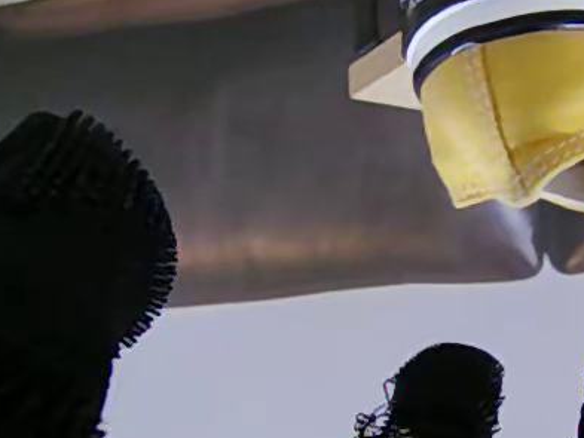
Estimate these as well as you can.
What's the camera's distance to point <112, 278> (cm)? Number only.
8.3
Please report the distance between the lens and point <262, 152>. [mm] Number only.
539
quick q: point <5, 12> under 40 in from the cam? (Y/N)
Y
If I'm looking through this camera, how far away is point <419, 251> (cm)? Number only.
46.0
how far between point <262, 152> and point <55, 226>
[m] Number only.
0.459
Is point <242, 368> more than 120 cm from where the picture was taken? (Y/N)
N
